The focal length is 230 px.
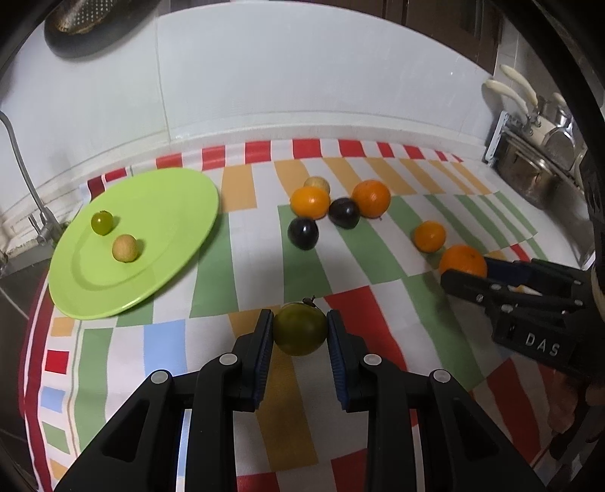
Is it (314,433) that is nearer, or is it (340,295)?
(314,433)

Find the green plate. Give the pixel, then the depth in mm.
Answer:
(159,211), 217 mm

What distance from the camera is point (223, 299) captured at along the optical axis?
0.526 feet

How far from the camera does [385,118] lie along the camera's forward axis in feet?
1.111

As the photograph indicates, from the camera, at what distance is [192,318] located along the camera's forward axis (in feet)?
0.485

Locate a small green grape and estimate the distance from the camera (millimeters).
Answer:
(101,221), 181 millimeters

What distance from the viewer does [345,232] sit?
21.2 cm

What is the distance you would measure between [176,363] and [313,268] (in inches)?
4.90

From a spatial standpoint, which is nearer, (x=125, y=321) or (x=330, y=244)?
(x=125, y=321)

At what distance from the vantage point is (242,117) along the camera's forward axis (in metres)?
0.287

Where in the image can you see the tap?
(43, 215)

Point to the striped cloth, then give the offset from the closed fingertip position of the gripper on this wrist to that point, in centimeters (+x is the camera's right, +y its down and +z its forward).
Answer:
(257,265), offset (-3.3, -2.9, 5.2)

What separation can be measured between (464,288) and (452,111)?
449mm

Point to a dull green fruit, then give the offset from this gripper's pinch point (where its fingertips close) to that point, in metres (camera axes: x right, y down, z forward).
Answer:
(300, 328), offset (0.001, -0.002, -0.027)

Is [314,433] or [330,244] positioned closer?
[314,433]

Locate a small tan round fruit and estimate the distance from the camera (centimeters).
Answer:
[125,248], 15.9 centimeters

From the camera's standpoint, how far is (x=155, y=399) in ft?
0.168

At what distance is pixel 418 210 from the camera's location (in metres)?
0.247

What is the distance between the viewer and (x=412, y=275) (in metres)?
0.182

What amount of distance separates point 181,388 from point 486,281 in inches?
6.57

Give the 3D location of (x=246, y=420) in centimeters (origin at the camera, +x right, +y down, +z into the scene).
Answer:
(-3.0, 9.3, 10.6)

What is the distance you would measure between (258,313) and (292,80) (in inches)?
12.18

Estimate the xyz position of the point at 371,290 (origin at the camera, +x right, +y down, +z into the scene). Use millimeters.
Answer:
(55, 25, 171)
